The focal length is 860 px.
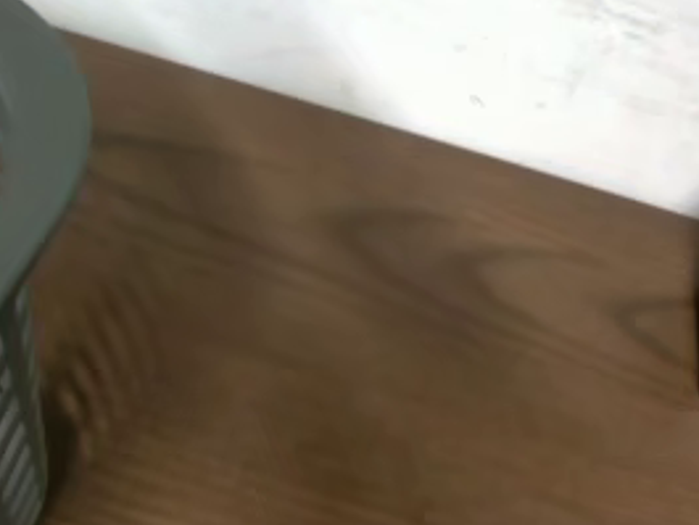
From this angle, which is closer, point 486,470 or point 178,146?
point 486,470

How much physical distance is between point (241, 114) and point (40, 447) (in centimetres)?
30.4

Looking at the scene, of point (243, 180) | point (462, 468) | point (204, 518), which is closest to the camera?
point (204, 518)

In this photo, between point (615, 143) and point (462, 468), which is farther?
point (615, 143)

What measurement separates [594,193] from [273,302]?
0.257 m

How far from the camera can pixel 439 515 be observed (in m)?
0.480

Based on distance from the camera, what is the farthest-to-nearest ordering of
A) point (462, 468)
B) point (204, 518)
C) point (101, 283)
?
point (101, 283) → point (462, 468) → point (204, 518)

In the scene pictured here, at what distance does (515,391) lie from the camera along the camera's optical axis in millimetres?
530

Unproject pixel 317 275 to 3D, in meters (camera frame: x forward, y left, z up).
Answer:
(0.561, 0.019, -0.010)

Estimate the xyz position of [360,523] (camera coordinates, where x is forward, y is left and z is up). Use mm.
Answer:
(473, -6, -147)

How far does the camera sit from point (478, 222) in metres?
0.601

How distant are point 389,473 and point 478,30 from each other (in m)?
0.287

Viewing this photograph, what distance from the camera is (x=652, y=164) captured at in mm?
608

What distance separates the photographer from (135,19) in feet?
2.081

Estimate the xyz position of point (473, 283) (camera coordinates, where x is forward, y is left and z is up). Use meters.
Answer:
(0.573, -0.084, -0.015)

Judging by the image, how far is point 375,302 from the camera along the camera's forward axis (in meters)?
0.555

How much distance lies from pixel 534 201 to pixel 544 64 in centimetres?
10.1

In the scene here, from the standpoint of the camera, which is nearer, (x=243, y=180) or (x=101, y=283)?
(x=101, y=283)

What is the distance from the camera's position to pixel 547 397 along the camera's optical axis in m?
0.532

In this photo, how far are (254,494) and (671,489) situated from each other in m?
0.254

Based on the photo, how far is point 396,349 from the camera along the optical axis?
53.8 centimetres

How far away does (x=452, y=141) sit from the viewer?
0.642 m

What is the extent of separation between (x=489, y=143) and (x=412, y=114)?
0.060 meters
